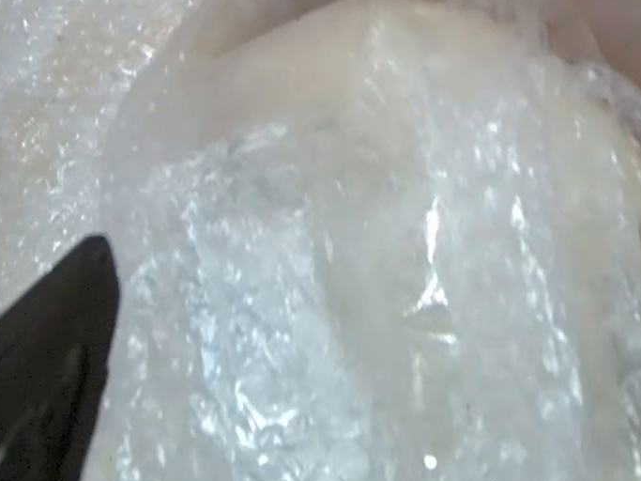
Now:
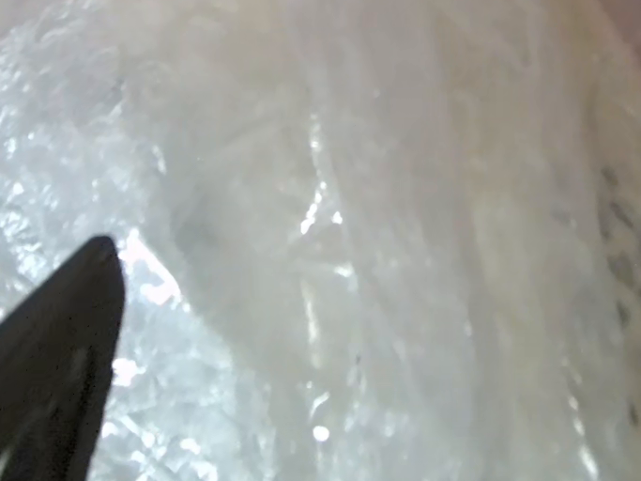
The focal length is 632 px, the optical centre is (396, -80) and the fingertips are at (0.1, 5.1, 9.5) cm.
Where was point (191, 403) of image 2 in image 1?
[334, 437]
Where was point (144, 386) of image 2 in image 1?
[296, 423]
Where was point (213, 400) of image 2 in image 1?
[353, 434]
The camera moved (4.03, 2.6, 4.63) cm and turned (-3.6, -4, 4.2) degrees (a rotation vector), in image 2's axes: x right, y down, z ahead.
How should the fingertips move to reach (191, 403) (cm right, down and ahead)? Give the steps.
In image 1: (334, 437)
Lens distortion: small
Without the rotation = (334, 437) rotated by (3.6, 4, -4.2) degrees = (415, 374)
Parallax in x = 415 - 191 = 224 px
Pixels from centre = 415 - 396 = 19 px
Depth = (focal length * move right - pixels from centre * move ahead) / parallax = (632 * 4.03 - 19 * 4.63) / 224 = (2546.96 - 87.97) / 224 = 2458.99 / 224 = 11.0 cm
Right of the camera ≈ -3.6 cm
Down from the camera ≈ 7.9 cm
Offset = (right, down, depth) - fingertips = (-3.6, 7.9, 11.0) - (0.1, 5.1, 9.5) = (-3.7, 2.8, 1.5) cm
Between the fingers? no
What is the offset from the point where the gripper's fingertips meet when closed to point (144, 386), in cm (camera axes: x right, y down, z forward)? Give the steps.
In image 1: (296, 423)
Lens distortion: small
Without the rotation = (296, 423) rotated by (3.6, 4, -4.2) degrees = (378, 362)
Parallax in x = 378 - 144 = 234 px
Pixels from centre = 378 - 396 = -18 px
Depth = (focal length * move right - pixels from centre * move ahead) / parallax = (632 * 4.03 - (-18) * 4.63) / 234 = (2546.96 - (-83.34)) / 234 = 2630.3 / 234 = 11.2 cm
Right of the camera ≈ -4.5 cm
Down from the camera ≈ 7.7 cm
Offset = (right, down, depth) - fingertips = (-4.5, 7.7, 11.2) - (0.1, 5.1, 9.5) = (-4.6, 2.6, 1.7) cm
Between the fingers? no
